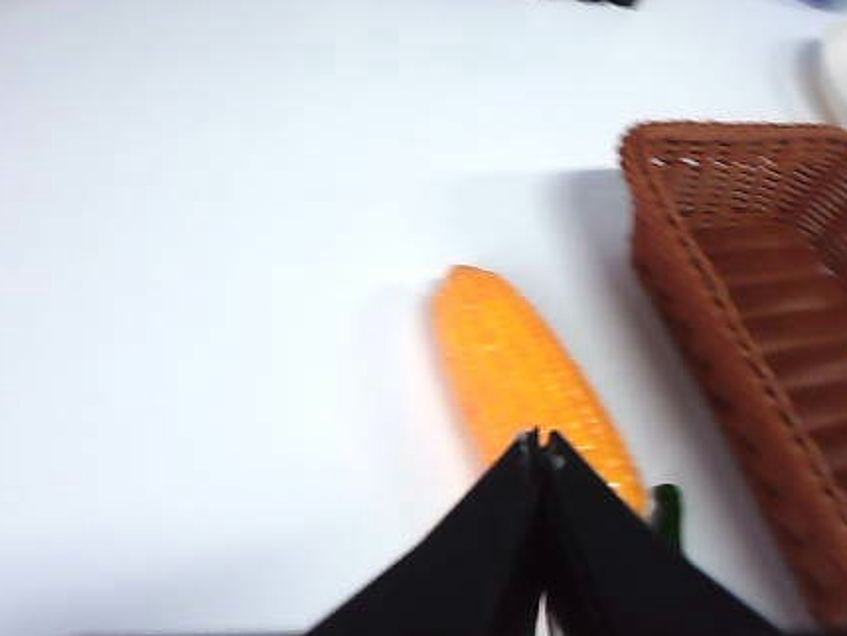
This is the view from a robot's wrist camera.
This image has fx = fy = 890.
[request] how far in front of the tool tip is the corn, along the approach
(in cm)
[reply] 18.4
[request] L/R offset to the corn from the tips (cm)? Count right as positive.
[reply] -0.4
